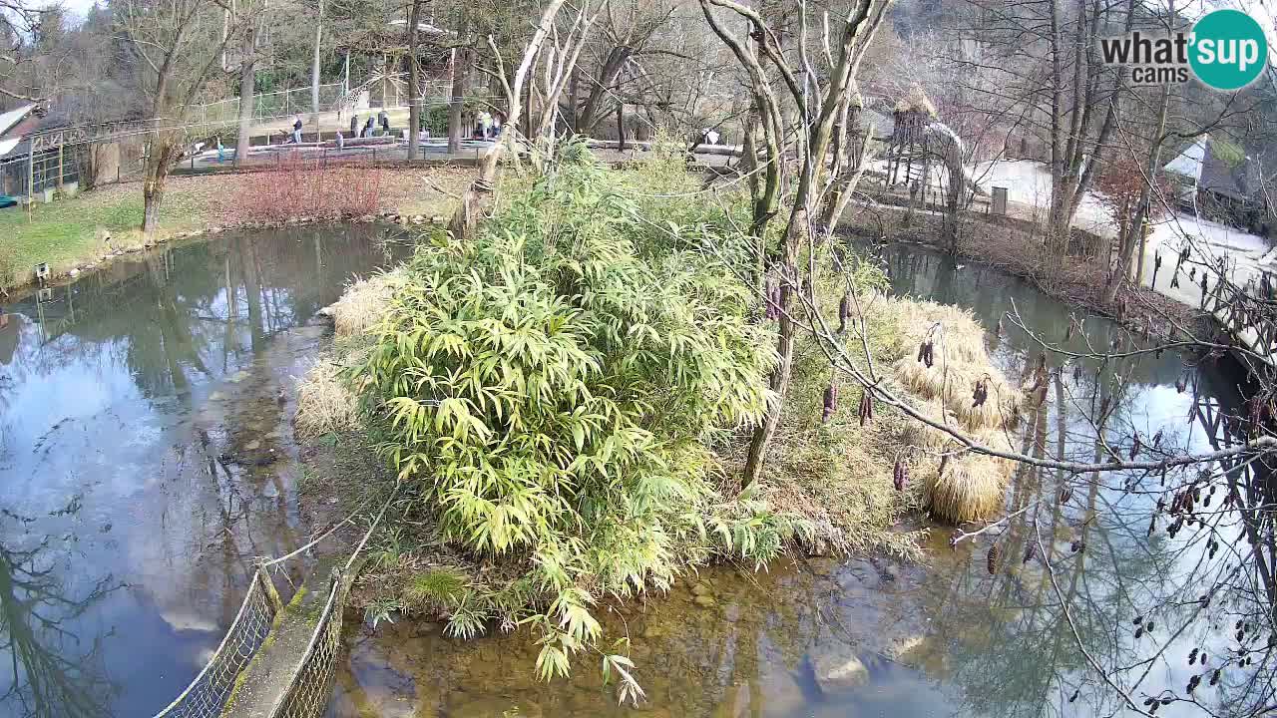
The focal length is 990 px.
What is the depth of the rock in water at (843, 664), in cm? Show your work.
Endpoints: (813, 680), (866, 664)
Real span ~ 30.4 cm
Span in pixels = sqrt((866 - 813)**2 + (680 - 664)**2) = 55 px
Depth = focal length * real span / span in pixels = 990 * 30.4 / 55 = 547.2 cm
